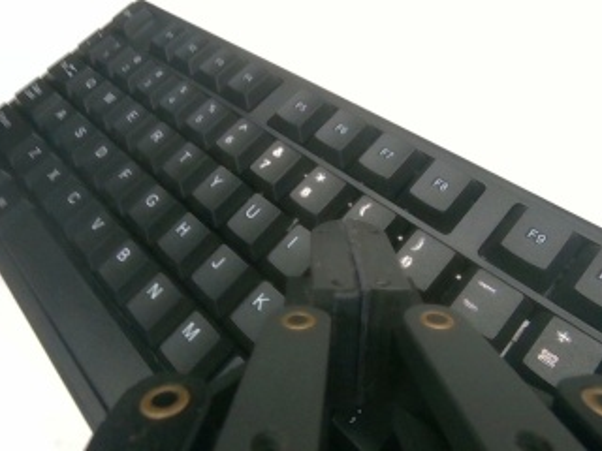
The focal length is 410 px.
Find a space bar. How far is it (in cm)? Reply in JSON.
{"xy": [110, 361], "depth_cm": 11.6}
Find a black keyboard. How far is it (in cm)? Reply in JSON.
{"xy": [149, 179], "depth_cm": 14.8}
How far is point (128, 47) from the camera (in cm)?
19.0
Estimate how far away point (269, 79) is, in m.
0.158
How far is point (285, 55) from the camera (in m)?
0.189
